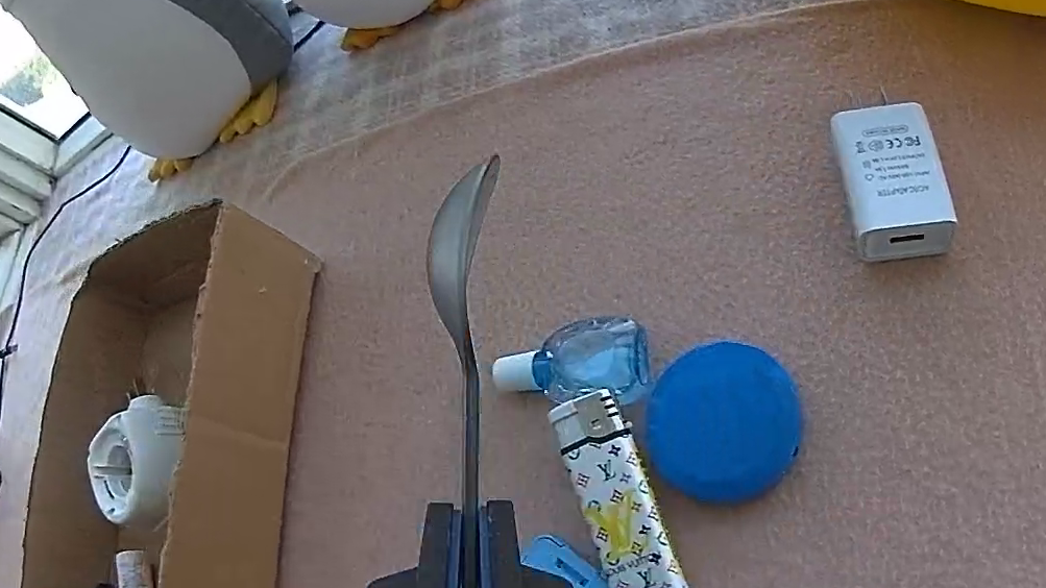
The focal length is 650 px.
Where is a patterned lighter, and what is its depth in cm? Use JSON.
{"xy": [596, 441], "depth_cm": 19.2}
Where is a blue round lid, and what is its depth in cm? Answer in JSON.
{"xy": [723, 413], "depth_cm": 18.0}
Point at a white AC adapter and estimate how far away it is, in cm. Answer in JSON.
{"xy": [902, 211], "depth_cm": 15.8}
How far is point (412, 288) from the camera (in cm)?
28.1
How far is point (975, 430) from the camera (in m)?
0.146
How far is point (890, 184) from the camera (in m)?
0.162
